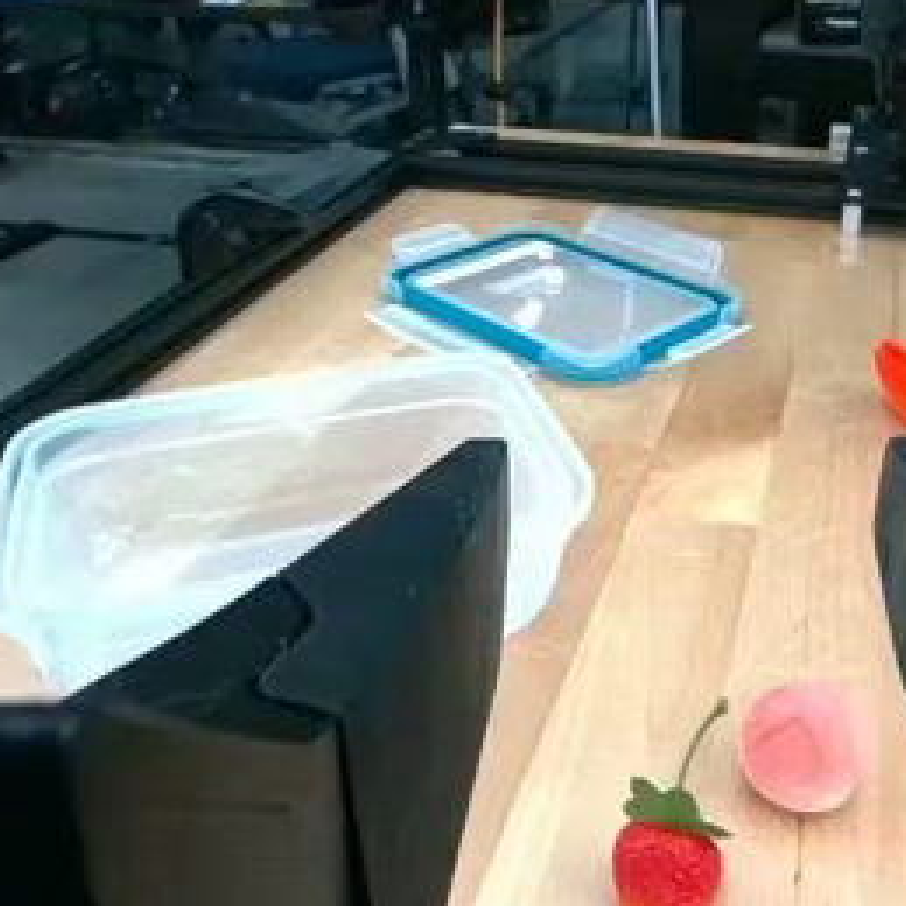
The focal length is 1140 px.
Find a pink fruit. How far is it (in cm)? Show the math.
Pixel: (802, 743)
Edge pixels: (799, 683), (799, 813)
Size in the image = 813 - 683 = 130 px
Real size: about 3.6 cm
Depth = focal length * real size / size in the image = 1140 * 3.6 / 130 = 31.6 cm
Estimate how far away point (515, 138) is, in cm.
87.3
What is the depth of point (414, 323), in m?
0.58
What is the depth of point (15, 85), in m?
3.88
